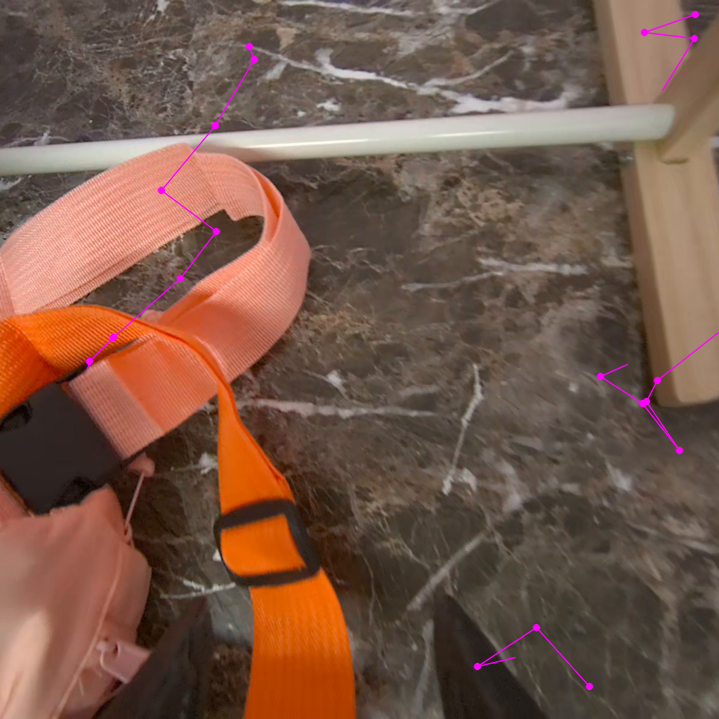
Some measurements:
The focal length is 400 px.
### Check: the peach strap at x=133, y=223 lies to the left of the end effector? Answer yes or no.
yes

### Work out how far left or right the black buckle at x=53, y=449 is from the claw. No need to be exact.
left by 11cm

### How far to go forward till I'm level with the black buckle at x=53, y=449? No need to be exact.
6cm

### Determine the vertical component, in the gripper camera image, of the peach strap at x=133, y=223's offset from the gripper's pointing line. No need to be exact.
up by 5cm

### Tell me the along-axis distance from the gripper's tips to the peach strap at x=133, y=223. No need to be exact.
15cm

